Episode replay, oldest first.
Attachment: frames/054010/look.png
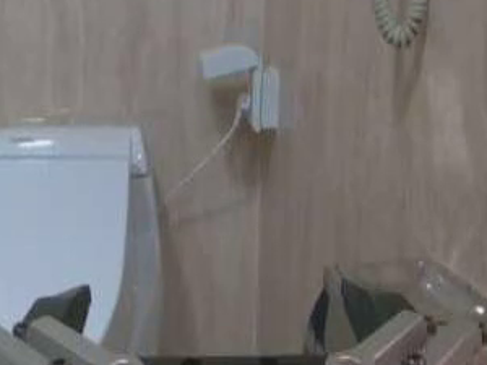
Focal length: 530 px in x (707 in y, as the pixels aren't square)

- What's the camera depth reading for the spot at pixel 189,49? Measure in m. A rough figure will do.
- 1.12 metres.
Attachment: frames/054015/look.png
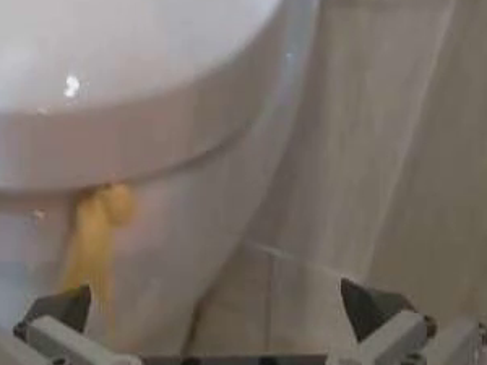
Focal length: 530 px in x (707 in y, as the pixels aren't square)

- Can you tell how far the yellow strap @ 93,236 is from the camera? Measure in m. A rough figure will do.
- 0.27 metres.
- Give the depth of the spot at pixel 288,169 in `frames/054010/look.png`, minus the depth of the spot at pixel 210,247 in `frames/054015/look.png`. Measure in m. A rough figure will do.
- 0.63 metres.
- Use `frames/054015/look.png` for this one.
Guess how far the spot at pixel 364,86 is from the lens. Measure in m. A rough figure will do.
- 0.94 metres.
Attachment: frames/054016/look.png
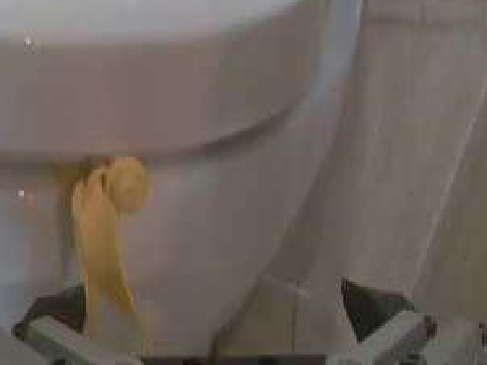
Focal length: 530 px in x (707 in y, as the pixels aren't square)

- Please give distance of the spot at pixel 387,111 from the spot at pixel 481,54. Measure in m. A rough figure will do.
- 0.15 metres.
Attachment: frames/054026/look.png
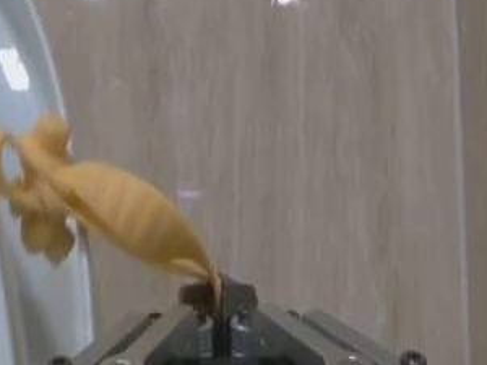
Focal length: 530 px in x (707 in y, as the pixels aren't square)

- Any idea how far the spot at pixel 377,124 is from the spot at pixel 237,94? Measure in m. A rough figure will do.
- 0.13 metres.
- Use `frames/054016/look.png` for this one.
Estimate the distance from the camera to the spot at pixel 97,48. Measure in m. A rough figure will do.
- 0.19 metres.
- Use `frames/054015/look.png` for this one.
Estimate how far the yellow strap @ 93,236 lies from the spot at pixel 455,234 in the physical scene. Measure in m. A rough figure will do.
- 0.69 metres.
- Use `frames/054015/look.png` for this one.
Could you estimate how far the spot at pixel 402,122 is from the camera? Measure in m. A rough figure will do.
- 0.95 metres.
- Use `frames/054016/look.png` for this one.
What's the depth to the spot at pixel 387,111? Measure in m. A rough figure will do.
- 0.87 metres.
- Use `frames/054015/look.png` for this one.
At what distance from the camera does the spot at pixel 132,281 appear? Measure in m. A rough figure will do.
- 0.32 metres.
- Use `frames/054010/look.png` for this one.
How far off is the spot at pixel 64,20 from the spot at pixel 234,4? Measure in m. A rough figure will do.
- 0.37 metres.
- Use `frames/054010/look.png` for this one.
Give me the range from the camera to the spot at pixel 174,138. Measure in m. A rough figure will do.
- 1.15 metres.
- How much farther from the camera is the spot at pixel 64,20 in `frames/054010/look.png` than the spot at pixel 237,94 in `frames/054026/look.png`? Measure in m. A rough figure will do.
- 0.58 metres.
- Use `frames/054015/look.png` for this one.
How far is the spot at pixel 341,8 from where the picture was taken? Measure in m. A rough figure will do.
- 0.91 metres.
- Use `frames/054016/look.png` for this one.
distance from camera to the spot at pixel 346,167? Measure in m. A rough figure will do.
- 0.90 metres.
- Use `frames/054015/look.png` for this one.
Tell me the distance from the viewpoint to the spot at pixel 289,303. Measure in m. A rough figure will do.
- 0.98 metres.
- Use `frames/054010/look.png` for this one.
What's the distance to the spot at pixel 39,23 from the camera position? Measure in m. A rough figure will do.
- 1.06 metres.
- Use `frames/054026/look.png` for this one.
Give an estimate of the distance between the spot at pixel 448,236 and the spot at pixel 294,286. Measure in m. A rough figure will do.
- 0.14 metres.
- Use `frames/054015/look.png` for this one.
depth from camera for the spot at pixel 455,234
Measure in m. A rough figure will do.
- 0.83 metres.
